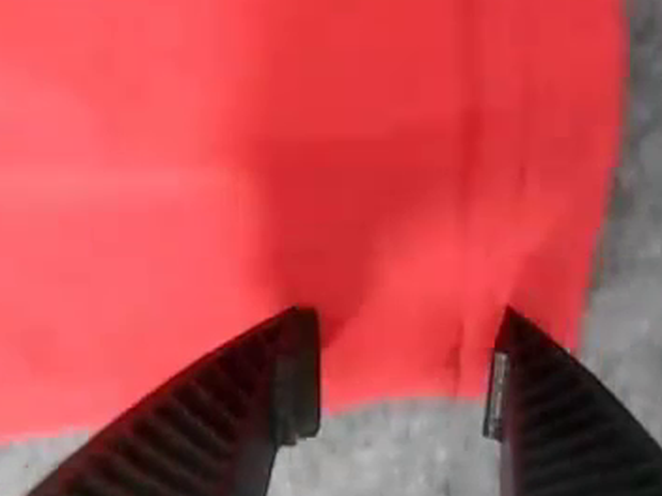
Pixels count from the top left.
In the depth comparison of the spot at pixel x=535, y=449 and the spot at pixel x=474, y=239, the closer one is the spot at pixel x=535, y=449.
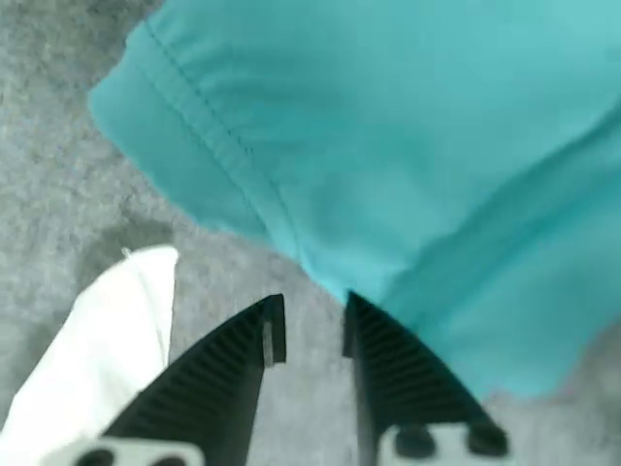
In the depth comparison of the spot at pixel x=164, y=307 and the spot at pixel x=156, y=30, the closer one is the spot at pixel x=156, y=30.
